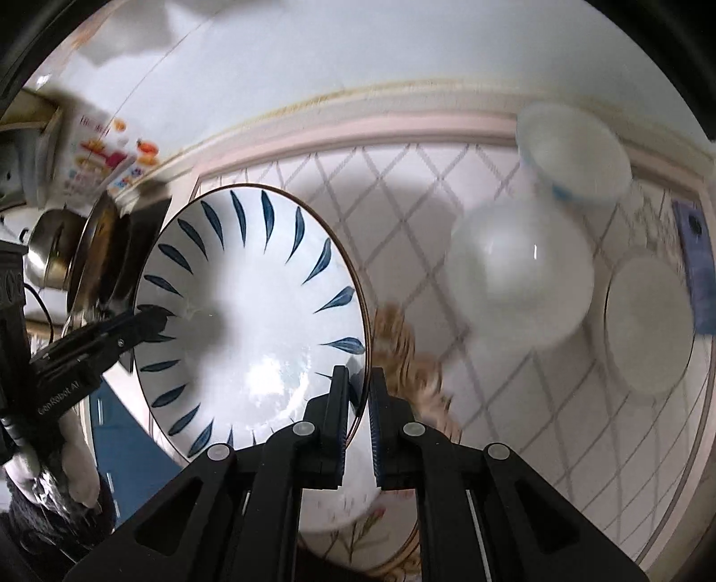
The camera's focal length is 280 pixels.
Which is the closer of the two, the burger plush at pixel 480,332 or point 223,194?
Can't see any burger plush.
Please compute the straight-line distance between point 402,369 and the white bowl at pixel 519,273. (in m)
0.146 m.
